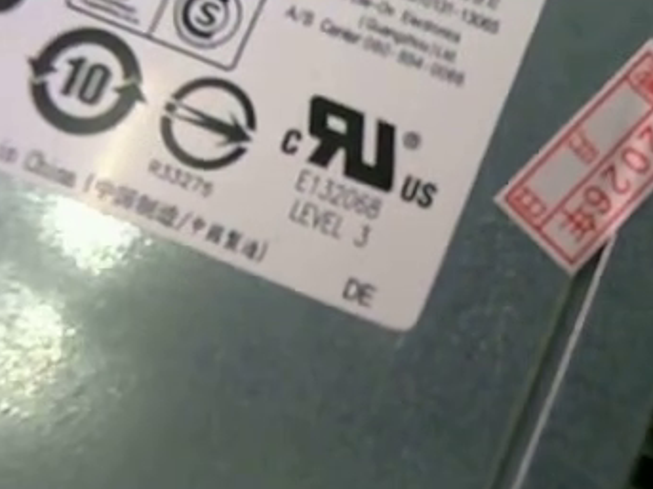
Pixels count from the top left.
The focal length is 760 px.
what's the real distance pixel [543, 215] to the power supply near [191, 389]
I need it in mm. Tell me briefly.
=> They're about 24 millimeters apart.
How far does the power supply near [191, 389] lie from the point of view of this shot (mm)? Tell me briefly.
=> 47 millimeters.
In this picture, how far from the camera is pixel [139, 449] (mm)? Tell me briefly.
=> Roughly 47 millimeters from the viewpoint.
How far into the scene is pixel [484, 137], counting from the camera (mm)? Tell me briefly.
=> Depth: 47 millimeters.
